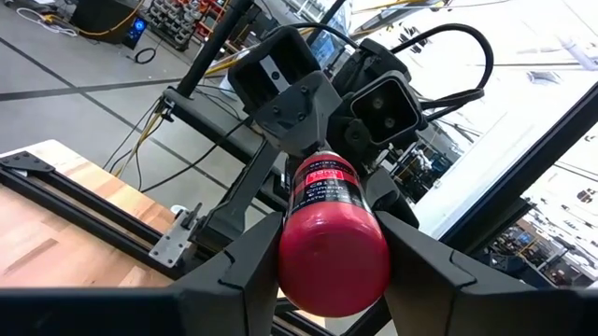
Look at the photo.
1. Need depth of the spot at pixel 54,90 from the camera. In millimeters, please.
It's roughly 2357 mm from the lens.
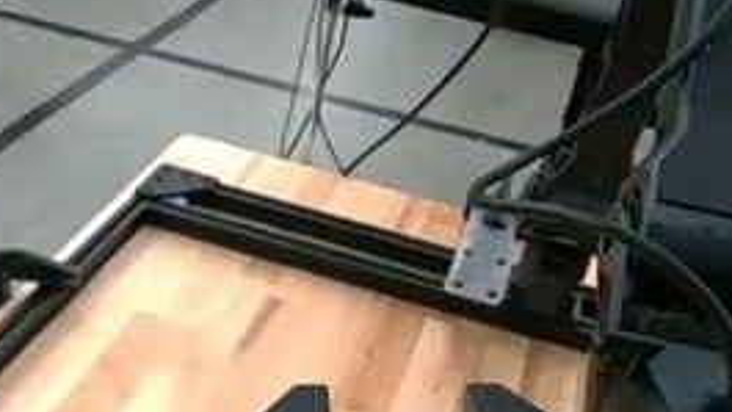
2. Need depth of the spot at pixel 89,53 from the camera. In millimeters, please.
It's roughly 3164 mm from the lens.
